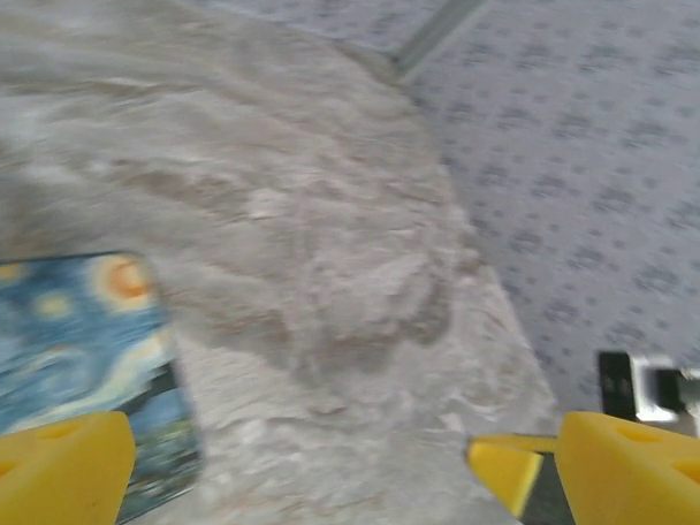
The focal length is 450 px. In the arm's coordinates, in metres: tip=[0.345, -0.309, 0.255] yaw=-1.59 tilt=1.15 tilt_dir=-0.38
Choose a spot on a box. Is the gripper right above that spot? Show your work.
Box: at (61, 348)
Spot straight below the gripper: (80, 512)
Error right in the image ~ -0.042 m
Error up in the image ~ 0.060 m
Image right, in the arm's axes = (cos(yaw), sin(yaw)) = (cos(-1.59), sin(-1.59)) = (-0.019, -1.000)
Image up, in the arm's axes = (-sin(yaw), cos(yaw)) = (1.000, -0.019)
Move = error right * image right + error up * image up = -0.042 * (-0.019, -1.000) + 0.060 * (1.000, -0.019) = (0.061, 0.041) m
New position = tip + move = (0.345, -0.309) + (0.061, 0.041) = (0.406, -0.268) m
Distance to move = sqrt(0.061**2 + 0.041**2) = 0.073 m
Lined up (within 0.02 m)? 0.073 >= 0.02, so no
